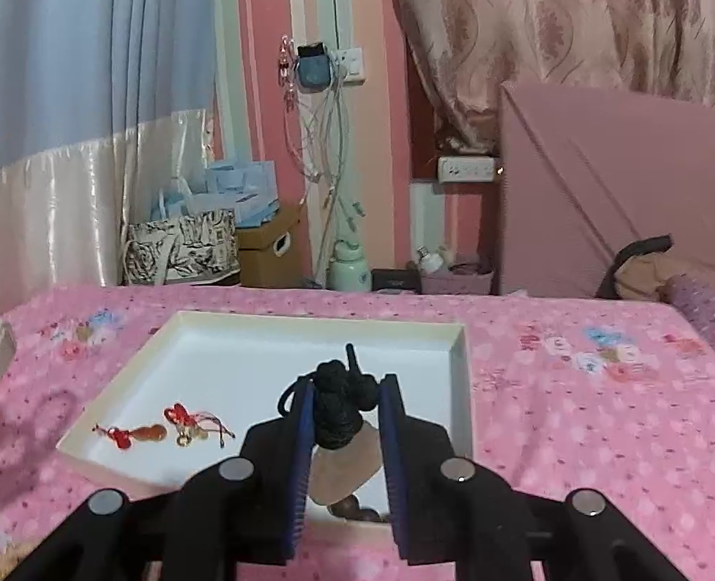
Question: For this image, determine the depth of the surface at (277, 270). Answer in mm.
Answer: 1090 millimeters or so.

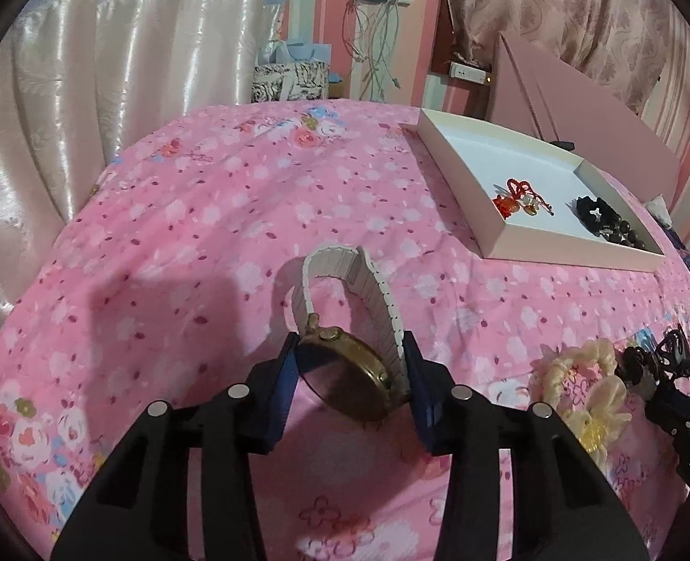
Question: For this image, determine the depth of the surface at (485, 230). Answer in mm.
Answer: 179 millimeters or so.

